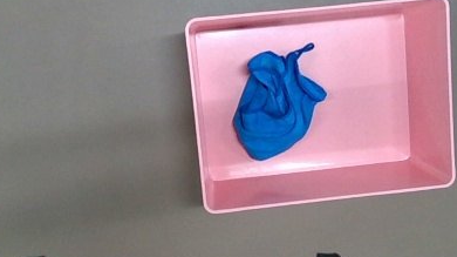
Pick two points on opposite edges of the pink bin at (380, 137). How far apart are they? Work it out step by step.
Actual span ≈ 33.6 cm
Edges: (194, 116), (450, 93)
Span in the image = √((450 − 194)² + (116 − 93)²) = 257 px
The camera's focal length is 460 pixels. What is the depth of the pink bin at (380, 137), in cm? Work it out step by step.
Depth = focal length × actual span / span in the image = 460 × 33.6 / 257 = 60.1 cm
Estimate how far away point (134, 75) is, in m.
0.639
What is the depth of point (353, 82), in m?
0.651
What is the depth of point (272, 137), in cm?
63.0
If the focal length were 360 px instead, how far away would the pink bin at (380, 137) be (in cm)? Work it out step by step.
Depth = focal length × actual span / span in the image = 360 × 33.6 / 257 = 47.1 cm
